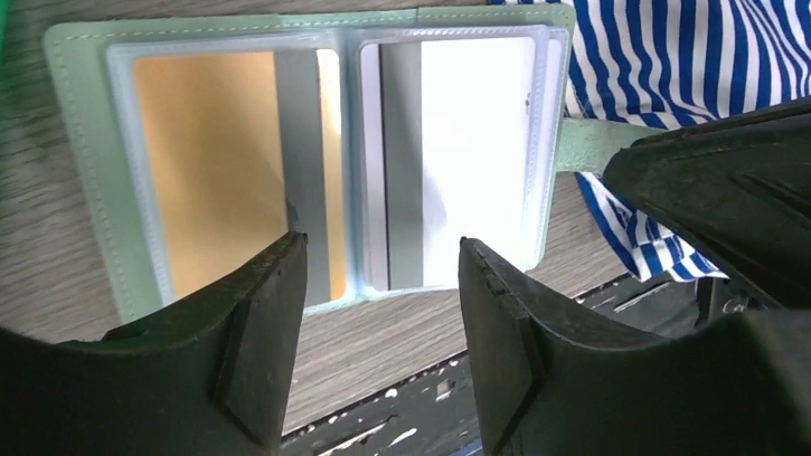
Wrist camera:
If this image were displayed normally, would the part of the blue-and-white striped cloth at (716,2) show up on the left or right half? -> Right
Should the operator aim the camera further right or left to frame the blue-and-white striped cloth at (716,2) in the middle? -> Right
